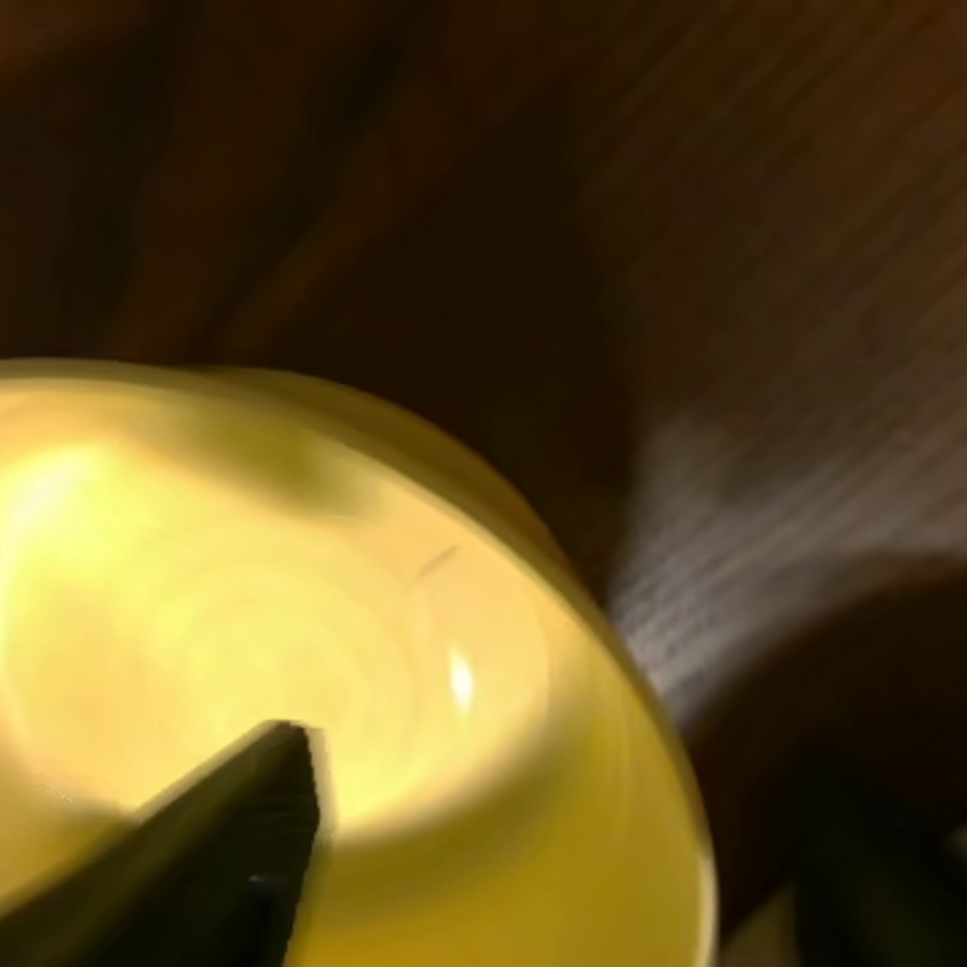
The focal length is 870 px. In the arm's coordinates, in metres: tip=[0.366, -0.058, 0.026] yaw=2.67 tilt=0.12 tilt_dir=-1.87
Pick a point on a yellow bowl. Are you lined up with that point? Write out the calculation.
Yellow bowl: at (55, 565)
Spot straight below the gripper: (545, 648)
Offset right in the image ~ -0.069 m
Offset up in the image ~ 0.013 m
Image right, in the arm's axes = (cos(yaw), sin(yaw)) = (cos(2.67), sin(2.67)) = (-0.891, 0.454)
Image up, in the arm's axes = (-sin(yaw), cos(yaw)) = (-0.454, -0.891)
Move = offset right * image right + offset up * image up = -0.069 * (-0.891, 0.454) + 0.013 * (-0.454, -0.891) = (0.056, -0.043) m
Goal = tip + move = (0.366, -0.058) + (0.056, -0.043) = (0.422, -0.101) m
Length of the move = sqrt(0.056**2 + (-0.043)**2) = 0.071 m
Lined up (within 0.02 m)? 0.071 >= 0.02, so no
